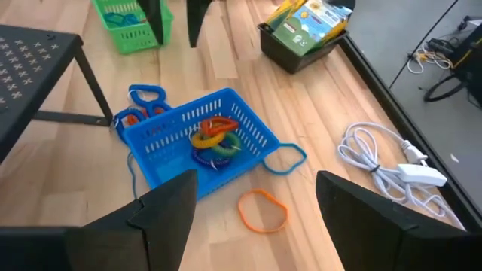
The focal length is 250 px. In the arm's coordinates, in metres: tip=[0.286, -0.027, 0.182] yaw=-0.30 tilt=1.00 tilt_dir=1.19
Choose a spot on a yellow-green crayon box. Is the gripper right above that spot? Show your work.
Yellow-green crayon box: pixel (305, 26)
Going straight down, the gripper lands at: (227, 259)
Offset right in the image ≈ 0.119 m
Offset up in the image ≈ 0.356 m
Image right, in the arm's axes = (cos(yaw), sin(yaw)) = (cos(-0.30), sin(-0.30)) = (0.955, -0.296)
Image up, in the arm's axes = (-sin(yaw), cos(yaw)) = (0.296, 0.955)
Move = offset right × image right + offset up × image up = 0.119 × (0.955, -0.296) + 0.356 × (0.296, 0.955) = (0.219, 0.305) m
Target = tip + move = (0.286, -0.027) + (0.219, 0.305) = (0.505, 0.278) m
Length of the move = √(0.219² + 0.305²) = 0.375 m
Lined up (within 0.02 m)? 0.375 ≥ 0.02, so no
